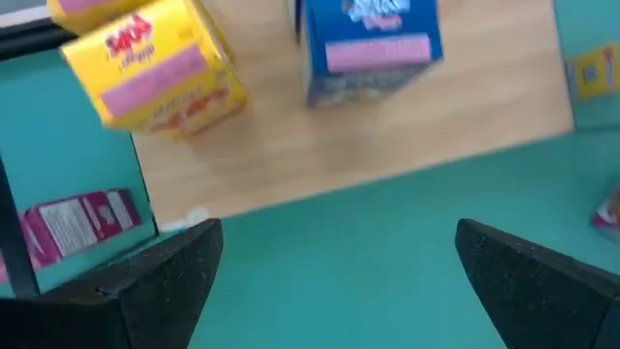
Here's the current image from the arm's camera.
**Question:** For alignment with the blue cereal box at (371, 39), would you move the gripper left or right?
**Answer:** Right.

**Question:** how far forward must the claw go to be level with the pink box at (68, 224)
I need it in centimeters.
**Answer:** 10.1 cm.

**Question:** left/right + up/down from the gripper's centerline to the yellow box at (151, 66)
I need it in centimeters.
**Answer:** Left by 9.0 cm / up by 5.4 cm.

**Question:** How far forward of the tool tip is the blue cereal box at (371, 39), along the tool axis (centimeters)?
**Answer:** 7.8 cm.

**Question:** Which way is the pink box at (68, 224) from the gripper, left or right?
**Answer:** Left.

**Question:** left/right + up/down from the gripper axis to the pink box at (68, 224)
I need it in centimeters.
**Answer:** Left by 18.6 cm / down by 5.2 cm.

